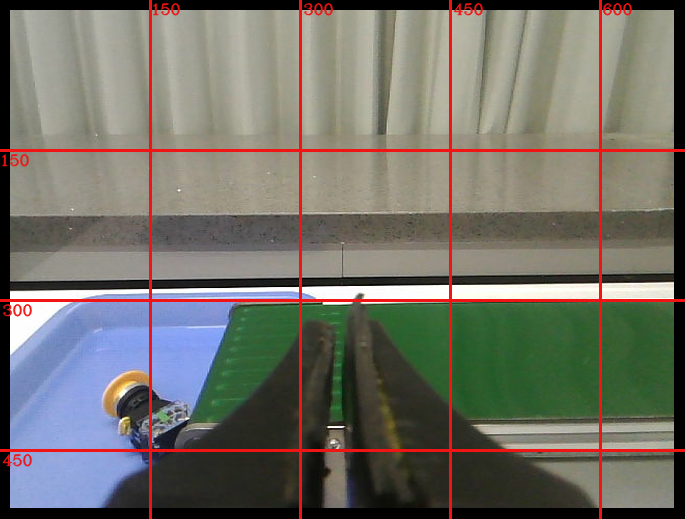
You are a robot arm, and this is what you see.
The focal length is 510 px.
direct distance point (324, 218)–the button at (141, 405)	30 centimeters
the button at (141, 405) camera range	37 centimeters
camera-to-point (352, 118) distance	112 centimeters
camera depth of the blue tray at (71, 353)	49 centimeters
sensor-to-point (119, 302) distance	53 centimeters
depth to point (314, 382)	9 centimeters
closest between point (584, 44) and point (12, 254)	point (12, 254)
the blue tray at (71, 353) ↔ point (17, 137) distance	82 centimeters
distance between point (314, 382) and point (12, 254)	65 centimeters
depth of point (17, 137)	110 centimeters
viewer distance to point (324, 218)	60 centimeters
